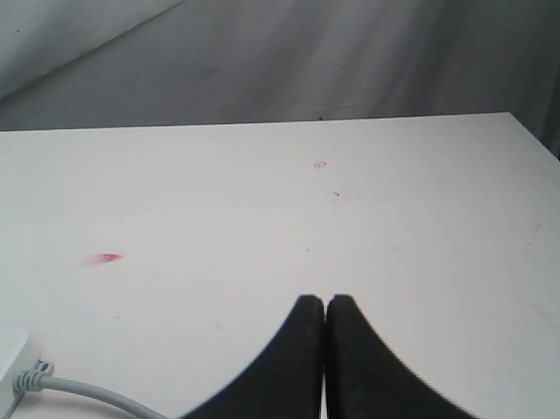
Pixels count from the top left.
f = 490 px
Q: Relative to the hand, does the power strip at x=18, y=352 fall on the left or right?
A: left
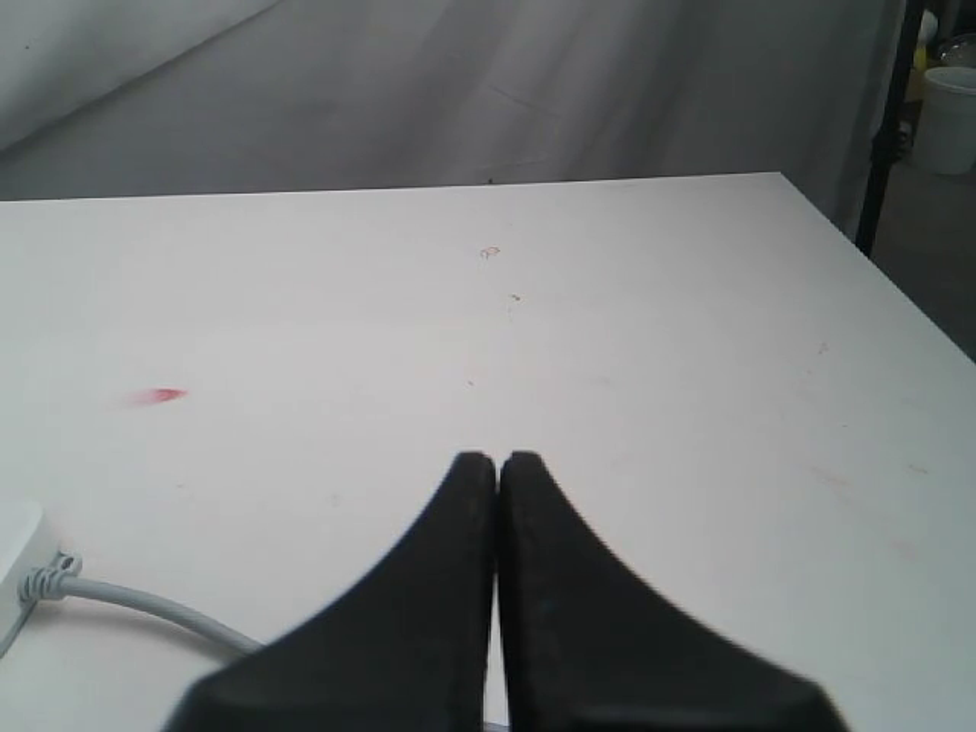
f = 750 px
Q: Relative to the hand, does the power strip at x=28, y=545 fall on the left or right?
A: left
